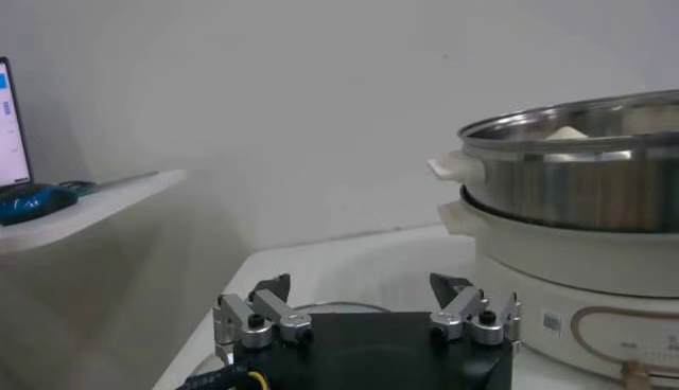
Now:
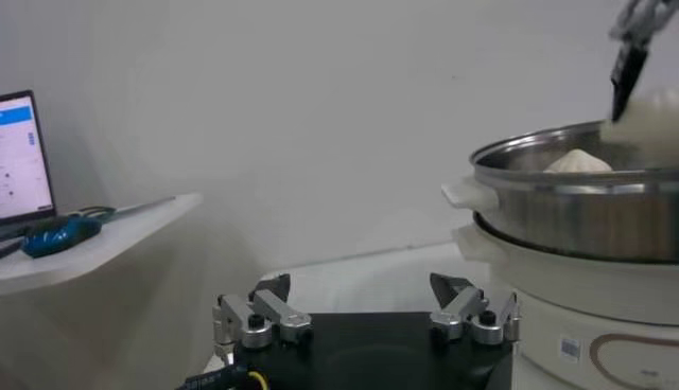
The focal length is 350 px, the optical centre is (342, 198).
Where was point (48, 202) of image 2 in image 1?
[25, 175]
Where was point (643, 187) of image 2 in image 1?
[631, 153]
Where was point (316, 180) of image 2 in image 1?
[304, 160]
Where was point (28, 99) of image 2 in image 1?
[3, 66]
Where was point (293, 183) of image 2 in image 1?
[280, 162]
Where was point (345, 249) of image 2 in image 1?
[332, 231]
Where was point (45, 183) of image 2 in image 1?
[21, 156]
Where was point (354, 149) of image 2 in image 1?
[344, 129]
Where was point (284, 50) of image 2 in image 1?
[274, 24]
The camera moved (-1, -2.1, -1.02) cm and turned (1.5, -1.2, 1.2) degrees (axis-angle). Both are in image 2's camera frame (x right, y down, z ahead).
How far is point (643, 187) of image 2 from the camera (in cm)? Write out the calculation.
In image 1: (631, 153)
Lens distortion: small
With the camera's turn undone = (631, 153) rotated by (-1.5, 1.2, -1.2) degrees = (642, 155)
Parallax in y = 155 - 187 = -32 px
Pixels from centre = 155 - 198 = -43 px
Depth = (focal length × move down - pixels from centre × move ahead) / parallax = (350 × (-2.1) - (-43) × (-1.02)) / (-32) = (-735 - 43.86) / (-32) = -778.86 / (-32) = 24.3 cm
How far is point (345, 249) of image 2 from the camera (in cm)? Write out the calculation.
In image 1: (332, 231)
Lens distortion: small
With the camera's turn undone = (332, 231) rotated by (-1.5, 1.2, -1.2) degrees = (340, 240)
Parallax in y = 240 - 249 = -9 px, too small to triangulate
Depth by eye ≈ 74.5 cm
